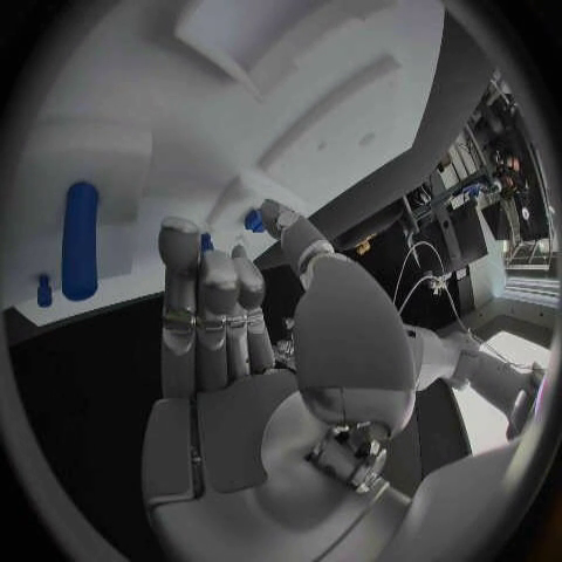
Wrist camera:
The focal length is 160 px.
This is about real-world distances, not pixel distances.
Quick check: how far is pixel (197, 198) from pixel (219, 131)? About 4.8 centimetres.
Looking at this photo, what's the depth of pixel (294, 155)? About 9.8 centimetres.
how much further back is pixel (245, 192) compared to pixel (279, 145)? About 2.1 centimetres.
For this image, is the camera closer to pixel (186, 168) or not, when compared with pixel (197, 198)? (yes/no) Yes.
